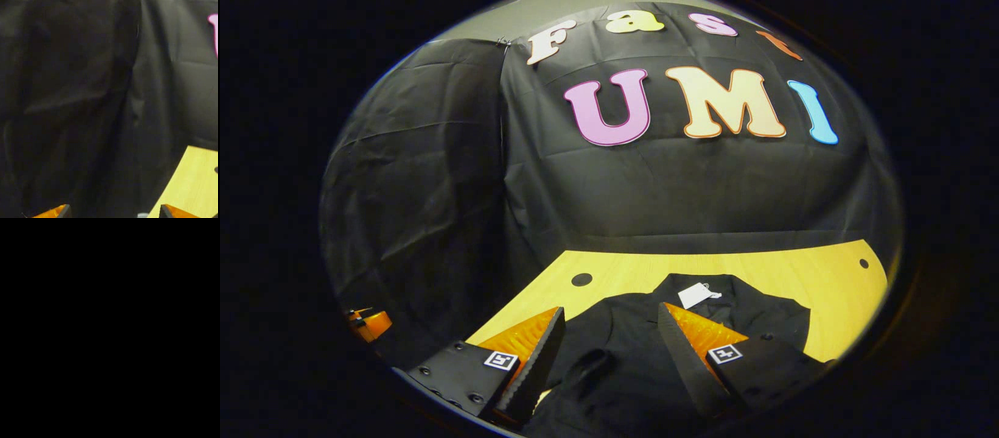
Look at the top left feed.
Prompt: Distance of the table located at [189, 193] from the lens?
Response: From the lens, the table located at [189, 193] is about 12.7 inches away.

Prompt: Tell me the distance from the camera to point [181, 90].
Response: The distance from the camera to point [181, 90] is 30.7 inches.

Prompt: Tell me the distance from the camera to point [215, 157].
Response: Seen from the camera, point [215, 157] lies at a depth of 18.9 inches.

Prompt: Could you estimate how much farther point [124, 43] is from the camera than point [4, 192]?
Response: Along the depth axis, point [124, 43] lies beyond point [4, 192] by 17.2 inches.

